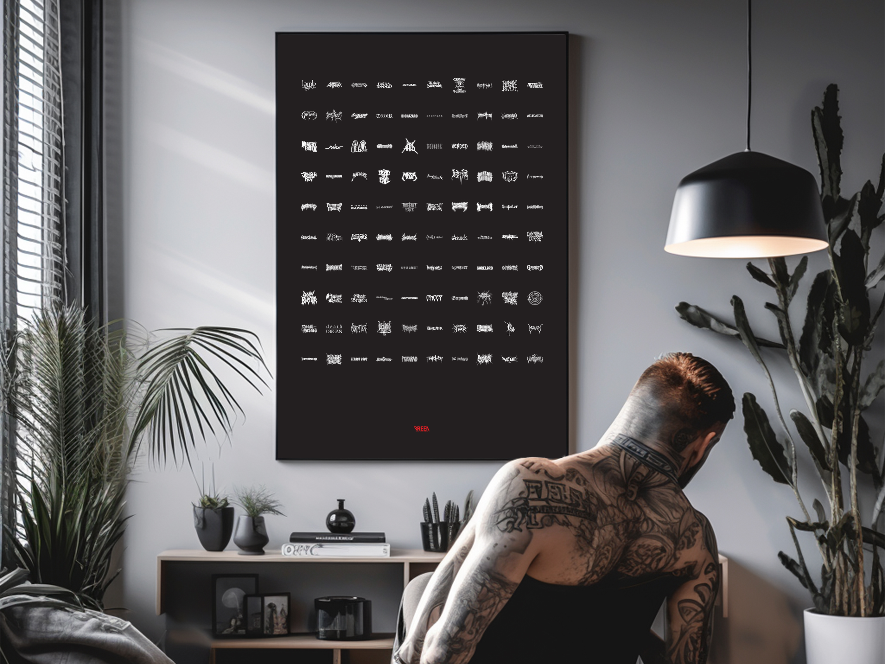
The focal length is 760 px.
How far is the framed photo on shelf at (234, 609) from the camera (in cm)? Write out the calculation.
Opposite edges: (235, 573), (235, 636)
True span ≈ 26.1 cm
Span in the image = 636 − 573 = 63 px
Depth = focal length × true span / span in the image = 760 × 26.1 / 63 = 314.9 cm
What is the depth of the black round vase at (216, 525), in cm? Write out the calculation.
Opposite edges: (213, 508), (213, 551)
True span ≈ 18.0 cm
Span in the image = 551 − 508 = 43 px
Depth = focal length × true span / span in the image = 760 × 18.0 / 43 = 318.1 cm
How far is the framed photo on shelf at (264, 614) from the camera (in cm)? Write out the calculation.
Opposite edges: (243, 614), (289, 614)
True span ≈ 19.1 cm
Span in the image = 289 − 243 = 46 px
Depth = focal length × true span / span in the image = 760 × 19.1 / 46 = 315.6 cm
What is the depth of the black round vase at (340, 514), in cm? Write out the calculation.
Opposite edges: (340, 498), (340, 533)
True span ≈ 15.0 cm
Span in the image = 533 − 498 = 35 px
Depth = focal length × true span / span in the image = 760 × 15.0 / 35 = 325.7 cm
